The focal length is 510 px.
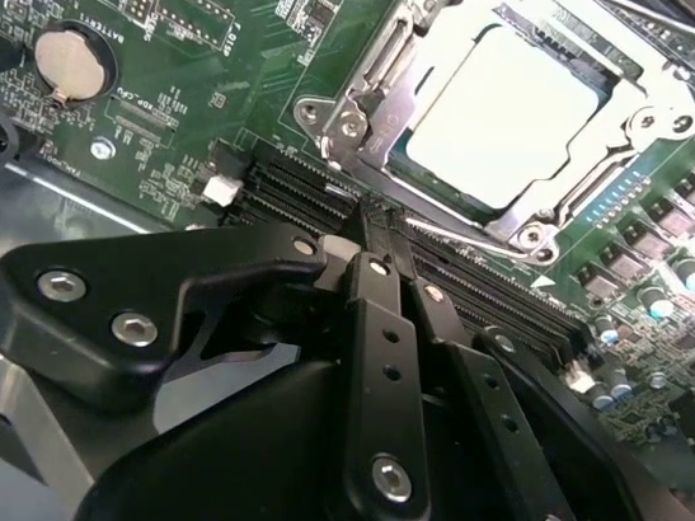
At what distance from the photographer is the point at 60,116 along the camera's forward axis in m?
0.157

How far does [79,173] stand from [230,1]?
7.9 centimetres

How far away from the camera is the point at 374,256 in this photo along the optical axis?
0.123 meters

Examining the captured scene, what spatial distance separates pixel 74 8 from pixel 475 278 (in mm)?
151

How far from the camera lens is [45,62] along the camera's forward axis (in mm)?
142

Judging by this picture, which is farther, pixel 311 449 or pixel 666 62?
pixel 666 62

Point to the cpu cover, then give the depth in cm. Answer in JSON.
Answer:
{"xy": [374, 84], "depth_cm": 14.0}

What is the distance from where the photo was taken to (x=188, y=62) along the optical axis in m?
0.146

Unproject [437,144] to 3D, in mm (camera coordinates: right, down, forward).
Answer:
(26, -34, 147)

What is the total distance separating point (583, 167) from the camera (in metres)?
0.151

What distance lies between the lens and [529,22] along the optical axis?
0.130 metres

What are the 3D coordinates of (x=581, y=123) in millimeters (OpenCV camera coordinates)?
(66, -39, 142)

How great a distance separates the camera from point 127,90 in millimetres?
151

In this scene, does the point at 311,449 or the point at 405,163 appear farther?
the point at 405,163

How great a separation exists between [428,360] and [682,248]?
4.74 inches

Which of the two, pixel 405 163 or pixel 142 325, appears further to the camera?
pixel 405 163

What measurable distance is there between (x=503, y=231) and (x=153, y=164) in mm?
117

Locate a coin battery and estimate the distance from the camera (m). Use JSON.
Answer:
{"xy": [69, 62], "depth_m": 0.141}

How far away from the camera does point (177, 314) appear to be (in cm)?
7.6
